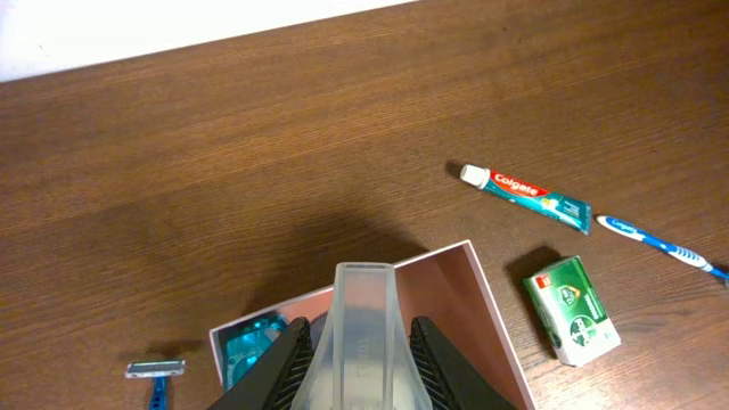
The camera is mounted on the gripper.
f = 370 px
For the point at 207,292 and the point at 493,171, which is farther from the camera?
The point at 493,171.
Need the closer of the point at 131,304 and the point at 480,163 to the camera.
Pretty sure it's the point at 131,304.
Which one is deeper in the image, the point at 198,89 or the point at 136,368?
It would be the point at 198,89.
Estimate, in the real 3D scene, the distance from the point at 198,89 to the point at 72,289.
Somewhere around 217 mm.
does the point at 72,289 exceed 100 mm in distance from the camera
Write 1 for yes and 0 for no.
1
How far are the point at 493,171 and the point at 480,163 from each other?
17 mm or so.
how far is the point at 131,304 from the point at 207,292 in real life
approx 65 mm
